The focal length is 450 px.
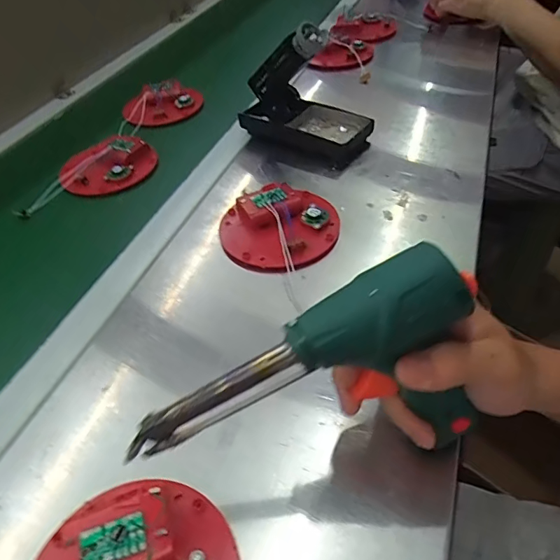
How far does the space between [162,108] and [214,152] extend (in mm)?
164

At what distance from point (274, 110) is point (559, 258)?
1.01 m

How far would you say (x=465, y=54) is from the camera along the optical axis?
859 millimetres

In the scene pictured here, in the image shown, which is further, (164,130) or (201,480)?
(164,130)

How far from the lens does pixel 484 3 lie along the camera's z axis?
829 millimetres

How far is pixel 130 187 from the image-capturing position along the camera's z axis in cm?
57.4

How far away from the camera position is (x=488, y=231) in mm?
1202

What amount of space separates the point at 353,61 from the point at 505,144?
0.32 m

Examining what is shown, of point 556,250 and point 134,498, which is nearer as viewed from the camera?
point 134,498

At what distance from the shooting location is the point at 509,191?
2.832ft

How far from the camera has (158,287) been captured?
1.406ft

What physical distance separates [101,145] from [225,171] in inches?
7.27

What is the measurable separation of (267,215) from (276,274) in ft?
0.23

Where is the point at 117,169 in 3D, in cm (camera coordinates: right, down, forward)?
(-20.5, -13.9, 57.0)

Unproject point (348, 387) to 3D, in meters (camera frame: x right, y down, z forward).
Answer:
(0.039, 0.061, 0.257)

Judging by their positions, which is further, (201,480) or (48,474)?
(201,480)

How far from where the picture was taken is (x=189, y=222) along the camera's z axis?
495 millimetres

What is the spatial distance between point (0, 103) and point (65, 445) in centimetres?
112.0

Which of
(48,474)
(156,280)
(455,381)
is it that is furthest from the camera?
(156,280)

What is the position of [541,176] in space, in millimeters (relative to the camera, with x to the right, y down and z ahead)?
(481, -191, 834)

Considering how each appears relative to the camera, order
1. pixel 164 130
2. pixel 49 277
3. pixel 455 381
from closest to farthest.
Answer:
pixel 455 381, pixel 49 277, pixel 164 130

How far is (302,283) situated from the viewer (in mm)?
415

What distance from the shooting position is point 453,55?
876mm
